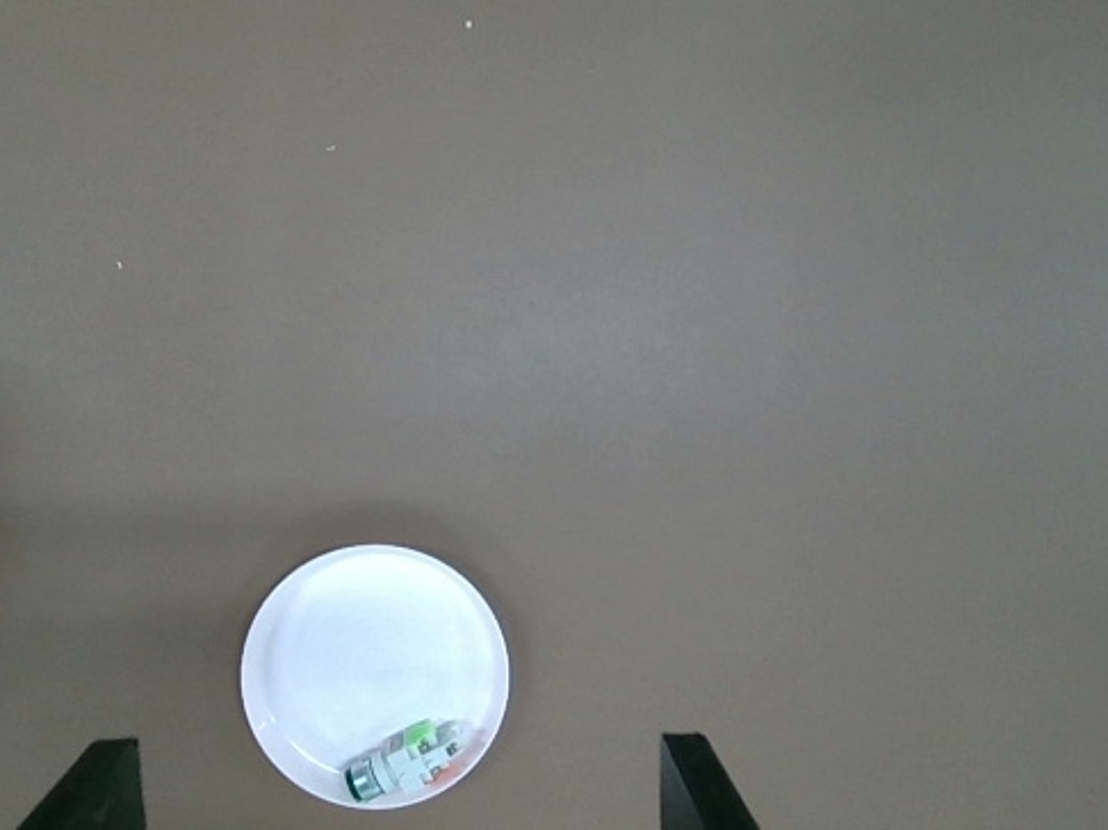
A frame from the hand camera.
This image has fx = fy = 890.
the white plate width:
0.186 metres.
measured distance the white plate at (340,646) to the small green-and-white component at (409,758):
0.089 metres.
